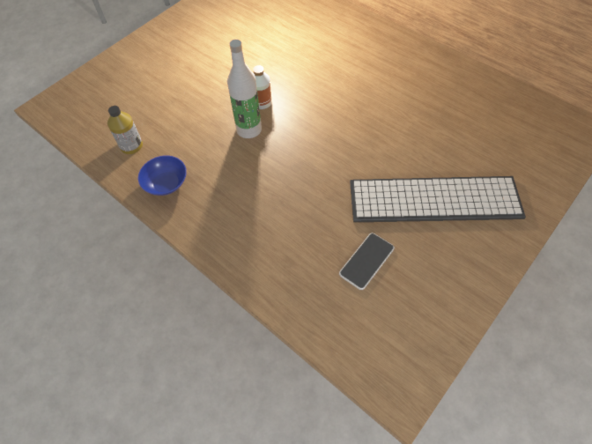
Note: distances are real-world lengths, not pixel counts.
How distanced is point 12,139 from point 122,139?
4.253 ft

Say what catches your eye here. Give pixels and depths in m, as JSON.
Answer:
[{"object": "bottle", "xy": [262, 87], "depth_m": 1.351}, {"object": "phone", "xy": [366, 261], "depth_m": 1.140}, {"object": "keyboard", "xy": [435, 199], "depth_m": 1.221}, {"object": "bowl", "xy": [162, 175], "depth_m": 1.294}]

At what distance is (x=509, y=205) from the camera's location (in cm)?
120.3

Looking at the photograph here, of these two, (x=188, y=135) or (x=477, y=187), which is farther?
(x=188, y=135)

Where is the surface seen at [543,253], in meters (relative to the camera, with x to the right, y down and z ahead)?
(0.971, 0.123, 1.844)

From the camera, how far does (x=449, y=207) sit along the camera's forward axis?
1.204 meters

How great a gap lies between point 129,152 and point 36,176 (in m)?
1.037

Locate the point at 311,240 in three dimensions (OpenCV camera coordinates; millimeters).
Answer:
(39, 46, 1183)

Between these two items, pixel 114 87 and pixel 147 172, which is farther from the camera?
pixel 114 87

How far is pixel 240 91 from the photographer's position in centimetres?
120.6

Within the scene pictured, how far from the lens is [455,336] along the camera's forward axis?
104.7cm

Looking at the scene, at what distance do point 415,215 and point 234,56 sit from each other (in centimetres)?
60.2

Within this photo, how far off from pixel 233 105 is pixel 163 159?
0.245 m

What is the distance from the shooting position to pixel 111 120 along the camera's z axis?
1.247 metres

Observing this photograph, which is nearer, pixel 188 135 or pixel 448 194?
pixel 448 194

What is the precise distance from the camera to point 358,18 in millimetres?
1637

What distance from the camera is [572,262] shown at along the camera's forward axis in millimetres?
1822

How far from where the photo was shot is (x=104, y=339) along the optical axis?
1.700 m
